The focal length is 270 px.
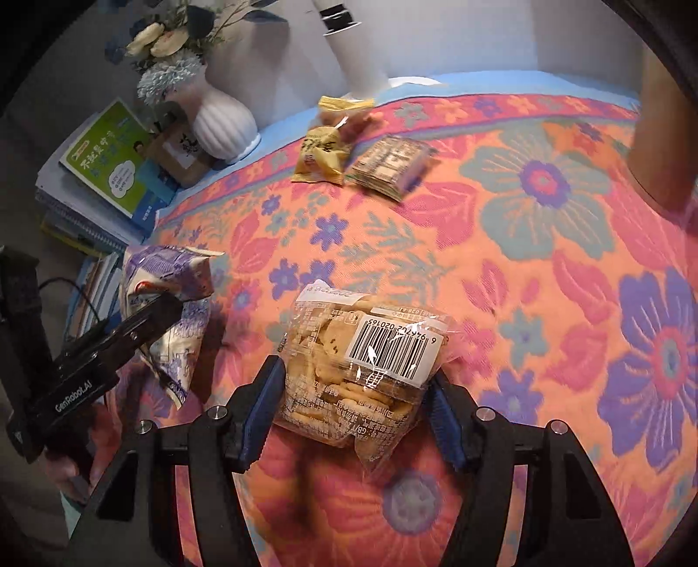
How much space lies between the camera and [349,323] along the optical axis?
0.105 metres

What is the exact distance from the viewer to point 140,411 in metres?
0.198

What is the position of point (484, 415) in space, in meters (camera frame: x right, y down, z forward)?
(0.042, 0.038, 0.068)

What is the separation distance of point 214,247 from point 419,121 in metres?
0.235

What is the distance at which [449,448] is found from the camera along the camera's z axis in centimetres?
6.8

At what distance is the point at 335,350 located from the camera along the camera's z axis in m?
0.103

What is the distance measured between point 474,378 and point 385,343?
55mm

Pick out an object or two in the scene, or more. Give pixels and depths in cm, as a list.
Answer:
- floral cloth (545, 261): 11.9 cm
- green-brown packet (390, 165): 17.5 cm
- yellow snack packet (320, 152): 19.9 cm

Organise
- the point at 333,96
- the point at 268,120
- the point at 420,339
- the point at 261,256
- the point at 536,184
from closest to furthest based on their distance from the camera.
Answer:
the point at 420,339 → the point at 536,184 → the point at 261,256 → the point at 333,96 → the point at 268,120

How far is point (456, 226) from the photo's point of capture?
153mm

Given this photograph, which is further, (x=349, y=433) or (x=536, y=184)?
(x=536, y=184)

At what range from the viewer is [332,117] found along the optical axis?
203 millimetres

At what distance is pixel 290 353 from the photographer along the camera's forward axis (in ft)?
0.376

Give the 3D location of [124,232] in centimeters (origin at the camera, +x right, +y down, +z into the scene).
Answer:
(-44.5, -11.8, 38.8)

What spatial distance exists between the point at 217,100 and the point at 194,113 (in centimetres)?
3.9

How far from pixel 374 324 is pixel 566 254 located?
12.1 centimetres

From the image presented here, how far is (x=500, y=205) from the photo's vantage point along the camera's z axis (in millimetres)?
145

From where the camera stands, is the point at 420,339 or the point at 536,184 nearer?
the point at 420,339
